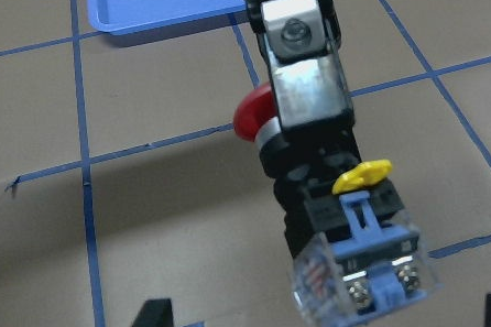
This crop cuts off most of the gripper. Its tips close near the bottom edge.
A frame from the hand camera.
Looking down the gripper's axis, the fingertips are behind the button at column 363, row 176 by 11 cm.
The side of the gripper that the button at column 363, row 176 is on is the right.
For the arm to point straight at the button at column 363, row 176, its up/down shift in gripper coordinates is 2 cm up.
